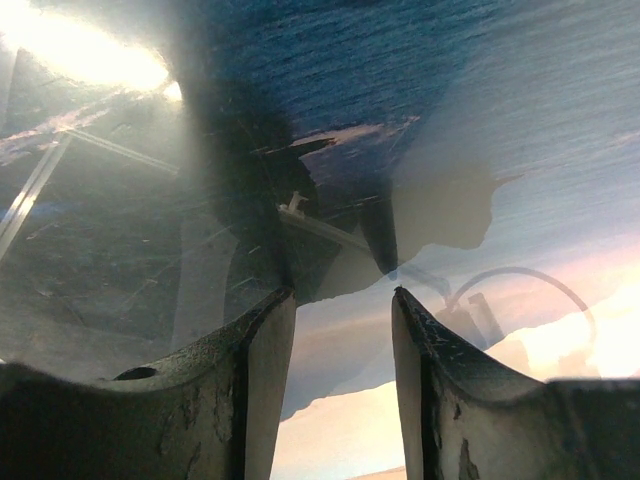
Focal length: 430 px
What is the distance between the camera and the point at 11,53? (in centimeters) Answer in a sentence.

That's 9.5 cm.

Quick one: depth of the point at 54,141? (in centimeters) Answer in a sentence.

The camera is 10.9 cm from the point at 54,141.

From this vantage point, how far off is the point at 182,129? (in centimeters) Tell me briefly.

Looks like 10.9 cm.

